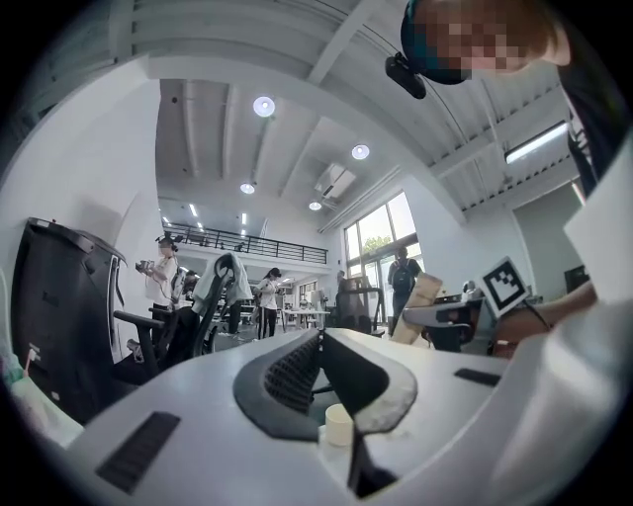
what's the gap in depth from pixel (x=435, y=173) to pixel (x=410, y=244)
I need it in centimeters.
235
what's the gap in depth from pixel (x=393, y=172) to pixel (x=254, y=205)
I need it in centimeters.
196
what's the gap in depth from pixel (x=444, y=202) to pixel (x=300, y=285)
I need it in centimeters.
546
